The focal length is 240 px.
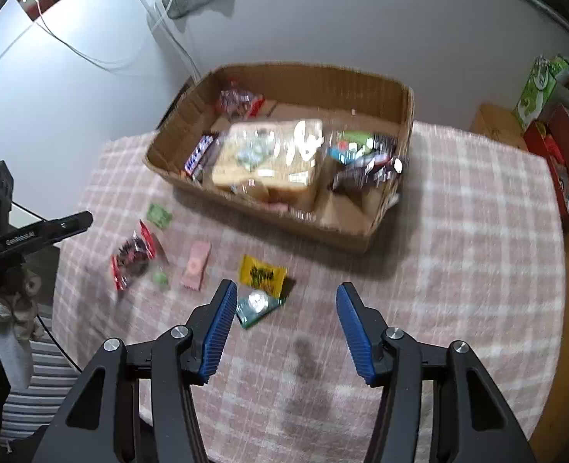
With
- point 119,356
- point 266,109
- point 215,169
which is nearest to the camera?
point 119,356

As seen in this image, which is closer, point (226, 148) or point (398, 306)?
point (398, 306)

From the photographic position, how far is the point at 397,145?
0.21 meters

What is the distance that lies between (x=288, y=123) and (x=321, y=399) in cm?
25.4

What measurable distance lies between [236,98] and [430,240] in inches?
10.38

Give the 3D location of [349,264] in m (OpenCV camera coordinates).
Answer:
(0.056, 0.029, 0.200)

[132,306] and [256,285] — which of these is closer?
[256,285]

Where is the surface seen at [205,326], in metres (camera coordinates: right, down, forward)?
(-0.030, 0.036, 0.082)

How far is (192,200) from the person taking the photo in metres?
0.27

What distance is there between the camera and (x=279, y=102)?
281mm

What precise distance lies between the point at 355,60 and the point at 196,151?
0.55 metres

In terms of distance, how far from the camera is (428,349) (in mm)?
70

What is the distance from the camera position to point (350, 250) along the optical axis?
0.19m

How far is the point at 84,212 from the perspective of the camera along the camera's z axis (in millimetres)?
190

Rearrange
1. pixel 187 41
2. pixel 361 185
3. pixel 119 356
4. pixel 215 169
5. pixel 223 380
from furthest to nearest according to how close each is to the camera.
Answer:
pixel 187 41
pixel 215 169
pixel 223 380
pixel 361 185
pixel 119 356

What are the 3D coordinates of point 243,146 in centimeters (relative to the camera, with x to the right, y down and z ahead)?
(-4.1, -8.5, 22.5)

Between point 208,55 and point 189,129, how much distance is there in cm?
52.5

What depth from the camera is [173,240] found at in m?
0.26

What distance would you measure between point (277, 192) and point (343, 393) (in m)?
0.18

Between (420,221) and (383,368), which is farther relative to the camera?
(420,221)

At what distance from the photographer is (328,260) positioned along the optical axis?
0.677 feet

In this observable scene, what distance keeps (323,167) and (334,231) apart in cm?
8.8

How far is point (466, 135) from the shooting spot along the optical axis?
0.20 metres
